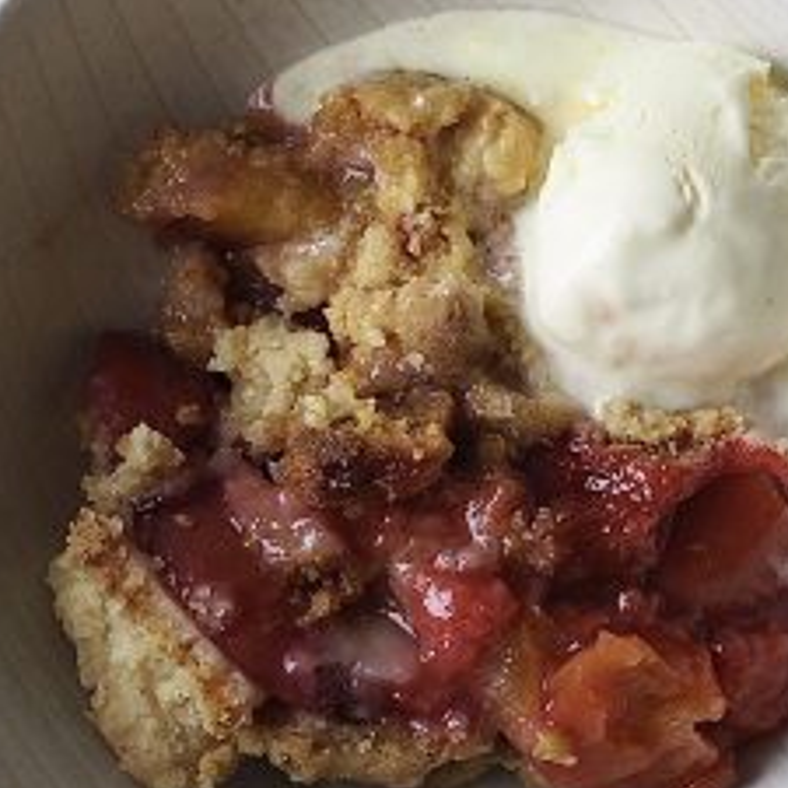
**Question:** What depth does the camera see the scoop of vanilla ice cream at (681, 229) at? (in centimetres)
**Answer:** ~54.7 cm

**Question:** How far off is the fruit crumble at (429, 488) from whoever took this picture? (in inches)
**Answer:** ~21.7 in

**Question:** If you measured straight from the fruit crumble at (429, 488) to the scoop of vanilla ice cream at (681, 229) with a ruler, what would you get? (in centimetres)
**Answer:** ~4.6 cm

